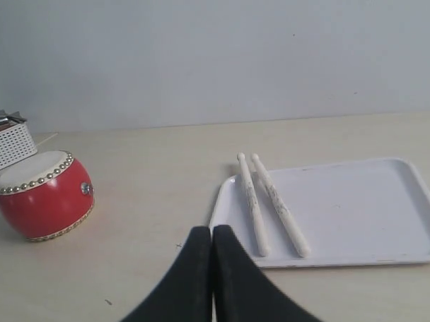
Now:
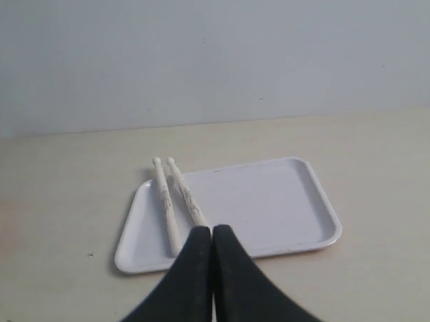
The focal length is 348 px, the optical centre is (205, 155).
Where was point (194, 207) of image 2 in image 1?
[282, 207]
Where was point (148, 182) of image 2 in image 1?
[233, 178]
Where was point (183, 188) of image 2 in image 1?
[269, 186]
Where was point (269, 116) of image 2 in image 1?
[364, 111]
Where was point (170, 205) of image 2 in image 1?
[256, 203]
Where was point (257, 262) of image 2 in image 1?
[354, 270]
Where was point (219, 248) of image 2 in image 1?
on the gripper
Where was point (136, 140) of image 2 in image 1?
[219, 136]
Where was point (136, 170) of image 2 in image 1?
[220, 165]
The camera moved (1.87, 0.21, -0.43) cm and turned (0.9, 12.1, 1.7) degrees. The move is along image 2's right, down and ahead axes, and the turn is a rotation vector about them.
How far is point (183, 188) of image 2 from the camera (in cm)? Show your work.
Match in image 1: (269, 186)
Lens distortion: small
With the camera's turn undone = (269, 186) rotated by (-0.9, -12.1, -1.7) degrees = (196, 190)
Parallax in x = 196 - 183 = 13 px
Pixels from centre = 196 - 205 = -9 px
Depth = (focal length * move right - pixels from centre * move ahead) / parallax = (348 * 1.87 - (-9) * (-0.43)) / 13 = (650.76 - 3.87) / 13 = 646.89 / 13 = 49.8 cm
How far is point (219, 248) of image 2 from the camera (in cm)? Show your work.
Match in image 1: it moves with the camera, so can't triangulate
Depth by eye ≈ 9.8 cm
